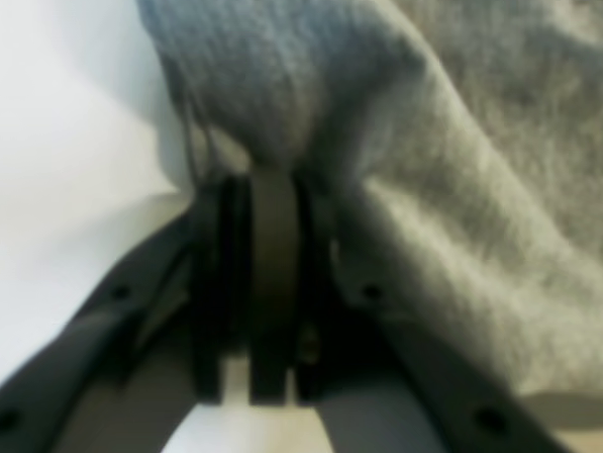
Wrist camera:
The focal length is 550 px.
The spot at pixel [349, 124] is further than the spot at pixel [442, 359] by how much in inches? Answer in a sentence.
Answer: Along the optical axis, the spot at pixel [349, 124] is offset behind the spot at pixel [442, 359] by 1.8 inches.
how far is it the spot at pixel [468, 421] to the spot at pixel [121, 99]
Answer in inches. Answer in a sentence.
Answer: The 3D distance between the spot at pixel [468, 421] and the spot at pixel [121, 99] comes to 3.6 inches.
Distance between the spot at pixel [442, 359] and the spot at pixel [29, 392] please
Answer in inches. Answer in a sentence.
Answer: The vector from the spot at pixel [442, 359] to the spot at pixel [29, 392] has a length of 2.0 inches.
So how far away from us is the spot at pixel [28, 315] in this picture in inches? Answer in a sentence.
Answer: Relative to the camera, the spot at pixel [28, 315] sits at a depth of 4.6 inches.
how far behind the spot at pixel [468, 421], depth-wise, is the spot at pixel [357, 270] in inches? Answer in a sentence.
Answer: Seen from the camera, the spot at pixel [357, 270] lies further off than the spot at pixel [468, 421] by about 1.1 inches.
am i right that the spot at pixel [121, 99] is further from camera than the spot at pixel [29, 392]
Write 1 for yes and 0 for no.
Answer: 1
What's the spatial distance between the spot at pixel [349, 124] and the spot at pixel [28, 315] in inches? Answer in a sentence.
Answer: The Euclidean distance from the spot at pixel [349, 124] to the spot at pixel [28, 315] measures 3.2 inches.
